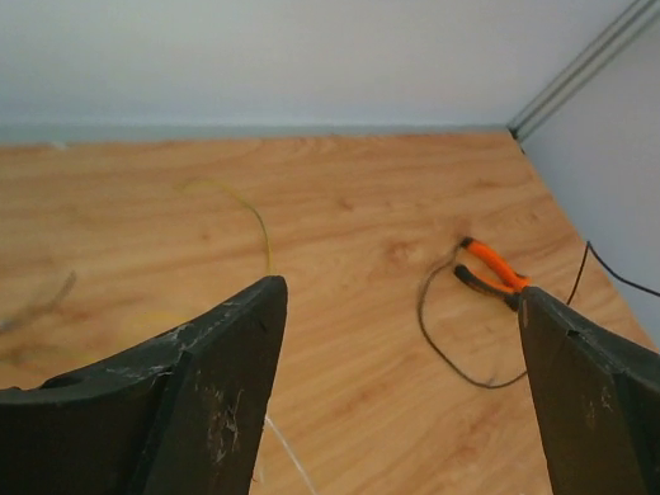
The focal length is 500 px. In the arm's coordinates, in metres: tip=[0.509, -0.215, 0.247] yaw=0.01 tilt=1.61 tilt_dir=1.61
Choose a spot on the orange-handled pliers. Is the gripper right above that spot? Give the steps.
Orange-handled pliers: at (505, 295)
Going straight down, the gripper lands at: (203, 480)
Error right in the image ≈ 0.259 m
Error up in the image ≈ 0.230 m
Image right, in the arm's axes = (cos(yaw), sin(yaw)) = (cos(0.01), sin(0.01)) = (1.000, 0.010)
Image up, in the arm's axes = (-sin(yaw), cos(yaw)) = (-0.010, 1.000)
Move = error right * image right + error up * image up = 0.259 * (1.000, 0.010) + 0.230 * (-0.010, 1.000) = (0.257, 0.233) m
Goal = tip + move = (0.509, -0.215) + (0.257, 0.233) = (0.766, 0.018) m
Length of the move = sqrt(0.257^2 + 0.233^2) = 0.347 m
Lined up (within 0.02 m)? 0.347 >= 0.02, so no
